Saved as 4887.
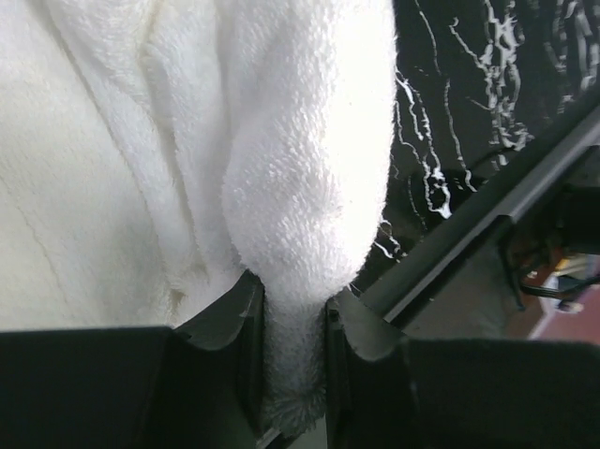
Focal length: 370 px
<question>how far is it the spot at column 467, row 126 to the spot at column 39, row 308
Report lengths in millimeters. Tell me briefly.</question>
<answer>~290 mm</answer>
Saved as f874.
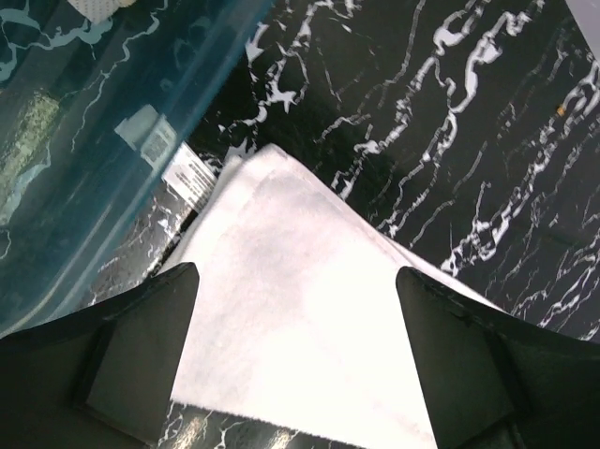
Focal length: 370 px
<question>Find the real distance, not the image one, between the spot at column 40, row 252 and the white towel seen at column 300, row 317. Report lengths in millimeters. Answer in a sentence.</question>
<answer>I'd say 188 mm.</answer>
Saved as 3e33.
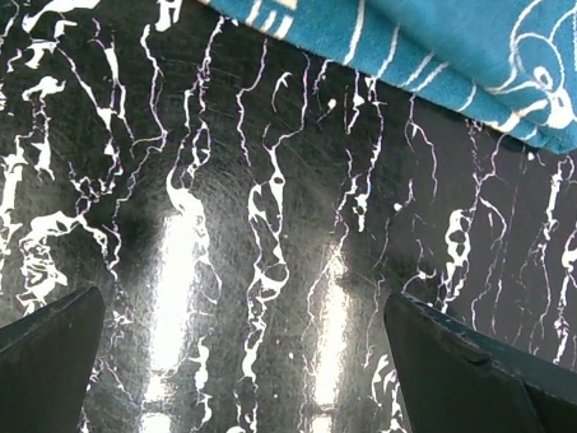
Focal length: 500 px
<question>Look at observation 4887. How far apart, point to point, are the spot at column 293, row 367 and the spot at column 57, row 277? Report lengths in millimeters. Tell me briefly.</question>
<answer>Estimated: 99 mm.</answer>
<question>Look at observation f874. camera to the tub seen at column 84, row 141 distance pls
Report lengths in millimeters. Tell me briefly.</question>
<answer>About 211 mm from the camera.</answer>
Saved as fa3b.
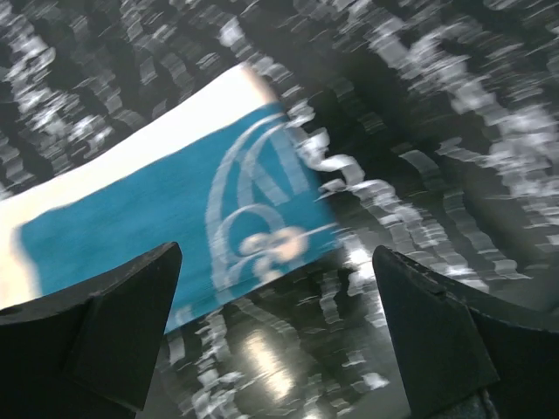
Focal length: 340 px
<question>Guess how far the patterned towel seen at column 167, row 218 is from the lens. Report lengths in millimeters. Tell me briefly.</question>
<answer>Maybe 308 mm.</answer>
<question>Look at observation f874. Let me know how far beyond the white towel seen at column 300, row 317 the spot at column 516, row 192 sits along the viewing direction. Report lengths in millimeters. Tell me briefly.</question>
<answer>Roughly 69 mm.</answer>
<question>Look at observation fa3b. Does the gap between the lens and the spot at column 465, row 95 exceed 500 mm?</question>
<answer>no</answer>
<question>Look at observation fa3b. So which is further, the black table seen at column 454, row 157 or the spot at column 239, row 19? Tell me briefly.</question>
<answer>the spot at column 239, row 19</answer>
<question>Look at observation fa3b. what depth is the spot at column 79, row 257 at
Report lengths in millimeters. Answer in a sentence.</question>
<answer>The depth is 316 mm.</answer>
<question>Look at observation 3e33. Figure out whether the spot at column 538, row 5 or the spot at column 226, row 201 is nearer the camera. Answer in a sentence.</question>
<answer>That's the spot at column 226, row 201.</answer>
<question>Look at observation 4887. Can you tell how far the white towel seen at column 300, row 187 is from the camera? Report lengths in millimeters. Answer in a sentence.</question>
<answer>It's about 99 mm away.</answer>
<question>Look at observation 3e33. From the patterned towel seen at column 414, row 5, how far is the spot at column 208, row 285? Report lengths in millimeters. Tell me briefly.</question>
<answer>Looks like 225 mm.</answer>
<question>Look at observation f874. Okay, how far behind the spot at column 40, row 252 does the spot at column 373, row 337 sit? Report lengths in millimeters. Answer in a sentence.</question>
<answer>The gap is 122 mm.</answer>
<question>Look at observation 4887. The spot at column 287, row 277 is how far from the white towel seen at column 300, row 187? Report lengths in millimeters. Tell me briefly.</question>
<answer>Estimated: 25 mm.</answer>
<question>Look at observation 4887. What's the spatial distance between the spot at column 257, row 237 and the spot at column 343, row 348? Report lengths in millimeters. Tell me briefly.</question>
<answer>44 mm</answer>
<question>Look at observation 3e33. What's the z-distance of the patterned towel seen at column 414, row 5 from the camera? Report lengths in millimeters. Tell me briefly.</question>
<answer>Roughly 333 mm.</answer>
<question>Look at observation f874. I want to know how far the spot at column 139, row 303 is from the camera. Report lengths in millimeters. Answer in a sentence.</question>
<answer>It's 98 mm away.</answer>
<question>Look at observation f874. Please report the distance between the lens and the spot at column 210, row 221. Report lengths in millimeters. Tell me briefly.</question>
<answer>Around 243 mm.</answer>
